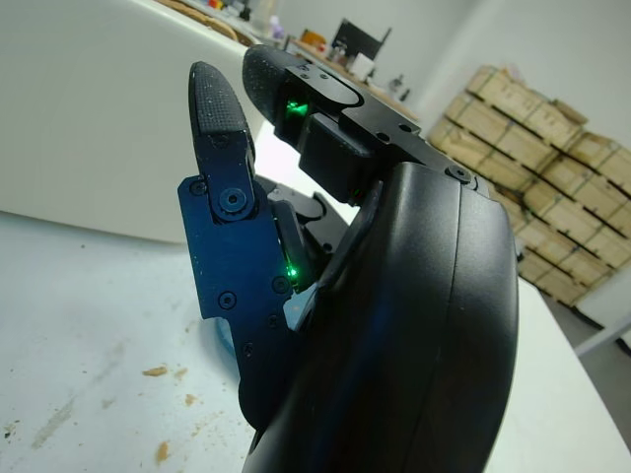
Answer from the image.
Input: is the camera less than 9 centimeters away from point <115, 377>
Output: Nope.
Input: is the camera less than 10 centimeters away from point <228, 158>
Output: Yep.
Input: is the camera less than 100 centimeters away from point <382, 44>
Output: Nope.
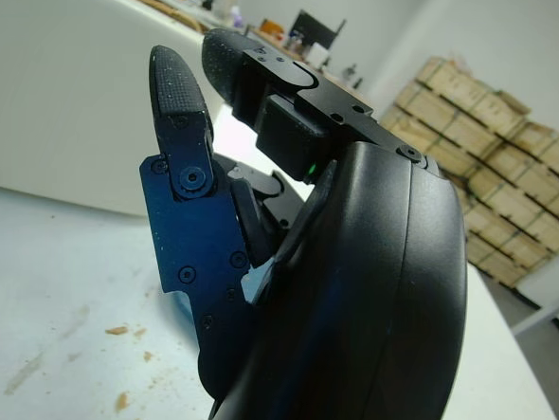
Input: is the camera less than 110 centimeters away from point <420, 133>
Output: Nope.
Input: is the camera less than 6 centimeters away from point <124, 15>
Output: Nope.
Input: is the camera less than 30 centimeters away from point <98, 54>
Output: Yep.
